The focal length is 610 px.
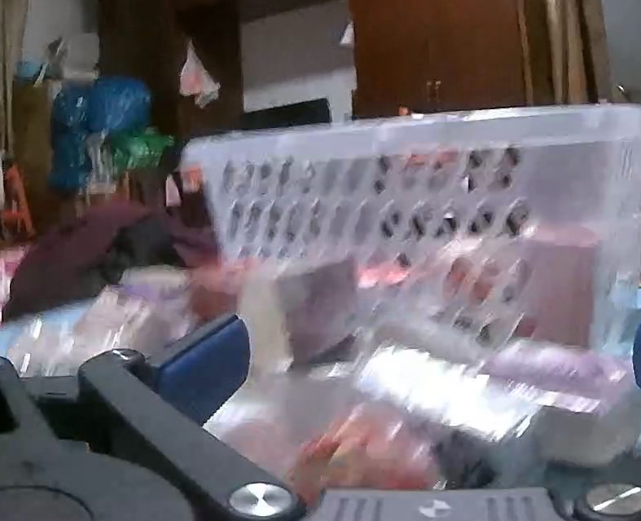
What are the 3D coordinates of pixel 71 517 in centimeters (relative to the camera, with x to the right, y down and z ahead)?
(-2.7, 2.7, 5.7)

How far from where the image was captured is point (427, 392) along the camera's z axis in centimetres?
19.8

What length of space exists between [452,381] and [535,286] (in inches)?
3.39

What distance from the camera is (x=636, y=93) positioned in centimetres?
230.1

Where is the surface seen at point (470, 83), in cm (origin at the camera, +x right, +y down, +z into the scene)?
(61.3, -73.2, 239.4)

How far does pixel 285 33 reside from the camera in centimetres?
344.3

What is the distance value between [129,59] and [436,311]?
12.043ft

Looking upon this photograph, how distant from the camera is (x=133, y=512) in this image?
58 mm

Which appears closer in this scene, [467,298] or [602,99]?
[467,298]

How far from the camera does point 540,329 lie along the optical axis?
0.268 meters

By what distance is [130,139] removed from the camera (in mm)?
3231

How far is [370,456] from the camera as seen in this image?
0.549 feet

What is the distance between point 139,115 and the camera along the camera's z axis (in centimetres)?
329.3

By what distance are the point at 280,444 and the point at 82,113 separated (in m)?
3.518

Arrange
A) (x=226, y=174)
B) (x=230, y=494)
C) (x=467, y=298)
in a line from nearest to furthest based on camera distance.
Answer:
(x=230, y=494)
(x=467, y=298)
(x=226, y=174)

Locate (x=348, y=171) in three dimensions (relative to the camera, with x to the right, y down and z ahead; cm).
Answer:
(1.4, -4.4, 30.4)

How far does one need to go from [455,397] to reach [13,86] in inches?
160.86

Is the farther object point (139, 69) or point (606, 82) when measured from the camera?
point (139, 69)

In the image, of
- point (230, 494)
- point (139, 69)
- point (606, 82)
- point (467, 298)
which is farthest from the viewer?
point (139, 69)

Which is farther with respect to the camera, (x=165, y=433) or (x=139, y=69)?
(x=139, y=69)

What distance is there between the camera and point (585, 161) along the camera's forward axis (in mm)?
239

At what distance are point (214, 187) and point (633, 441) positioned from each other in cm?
27.9

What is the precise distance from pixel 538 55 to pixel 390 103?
2.258 feet
